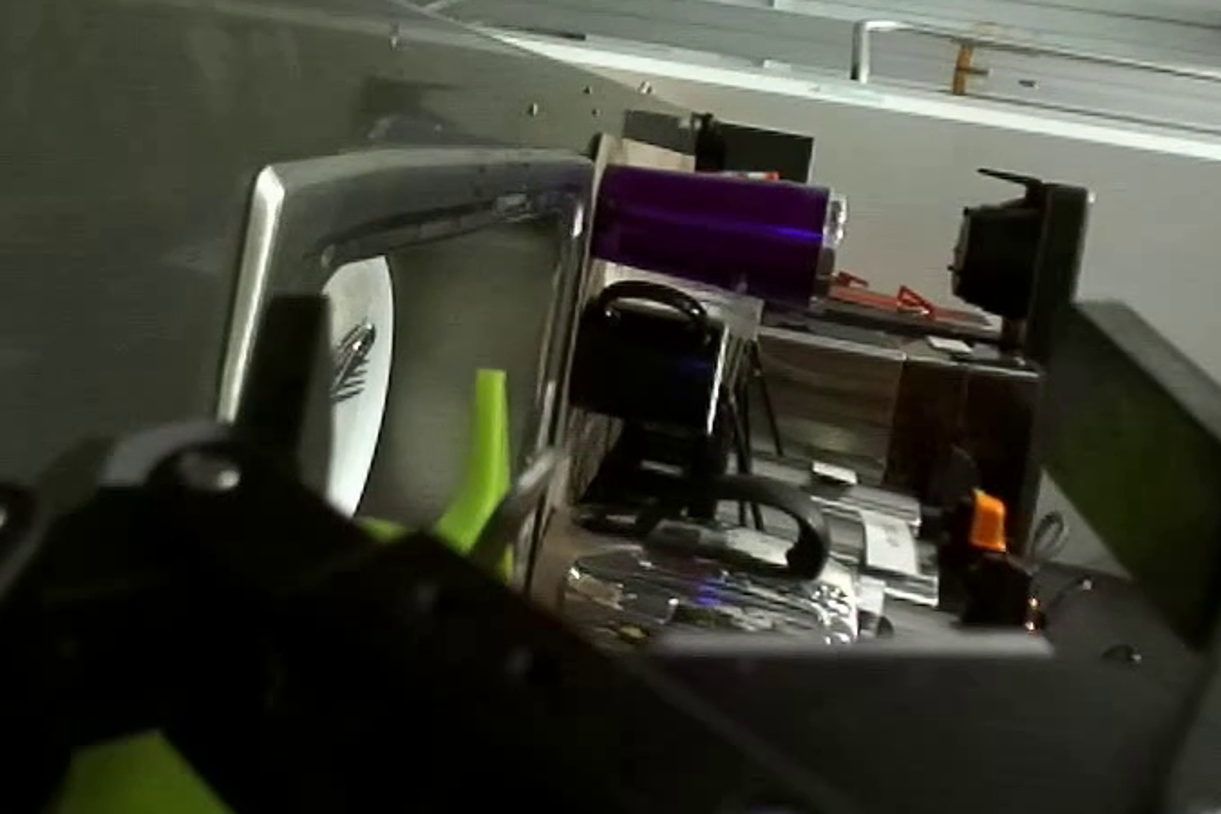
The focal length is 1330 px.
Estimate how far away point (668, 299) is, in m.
0.891
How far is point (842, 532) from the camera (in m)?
1.198
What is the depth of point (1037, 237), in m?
1.694
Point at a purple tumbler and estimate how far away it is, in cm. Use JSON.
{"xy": [740, 234], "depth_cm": 87.5}
